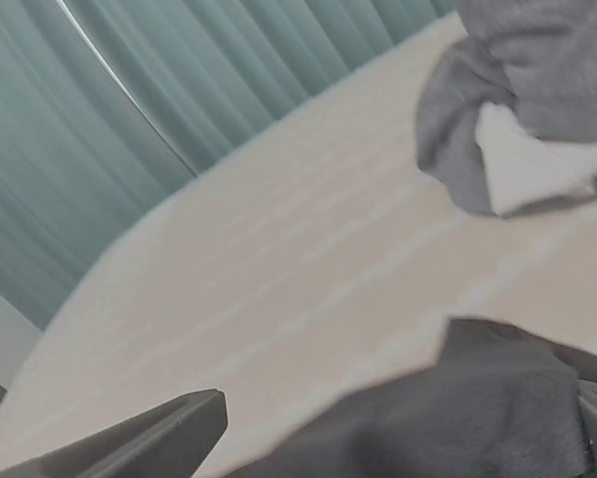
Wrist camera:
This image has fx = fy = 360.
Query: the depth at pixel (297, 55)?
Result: Maybe 51.7 in.
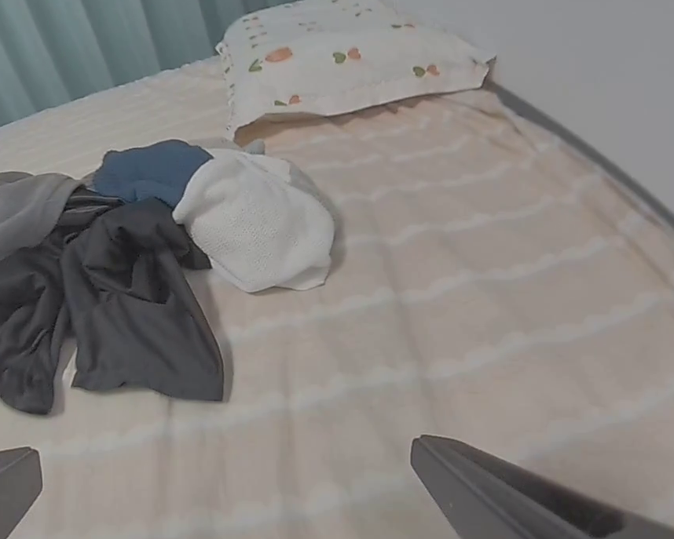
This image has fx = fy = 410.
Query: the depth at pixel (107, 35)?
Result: Maybe 46.1 in.
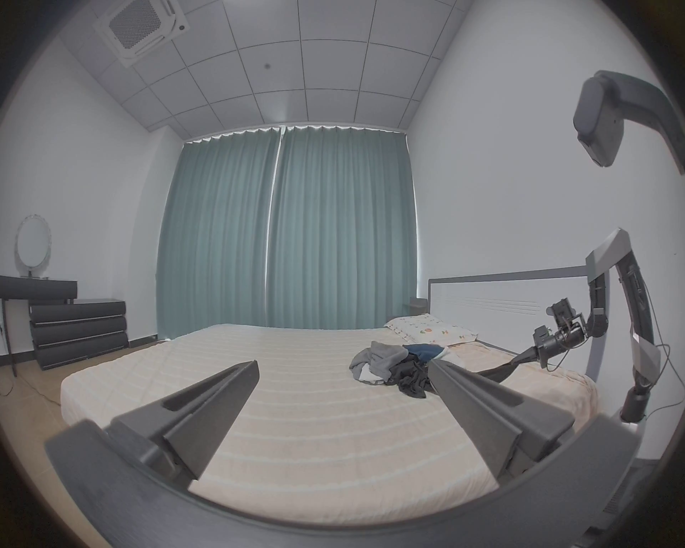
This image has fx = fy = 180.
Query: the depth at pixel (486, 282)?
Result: Maybe 38.5 in.
